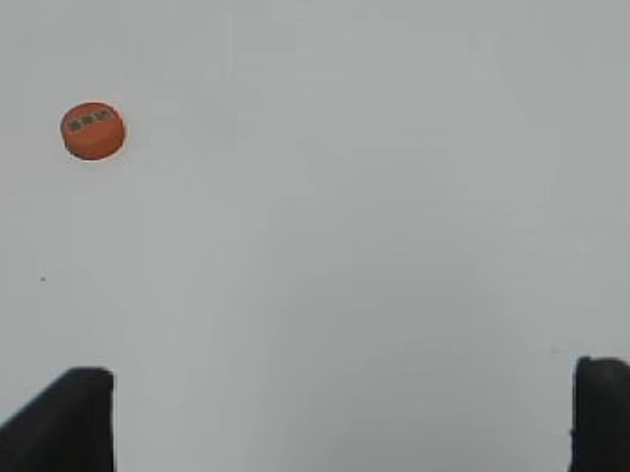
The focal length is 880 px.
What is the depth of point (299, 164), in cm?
43.5
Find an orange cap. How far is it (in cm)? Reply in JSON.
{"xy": [90, 127], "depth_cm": 42.9}
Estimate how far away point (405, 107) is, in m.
0.46
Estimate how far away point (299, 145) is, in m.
0.44
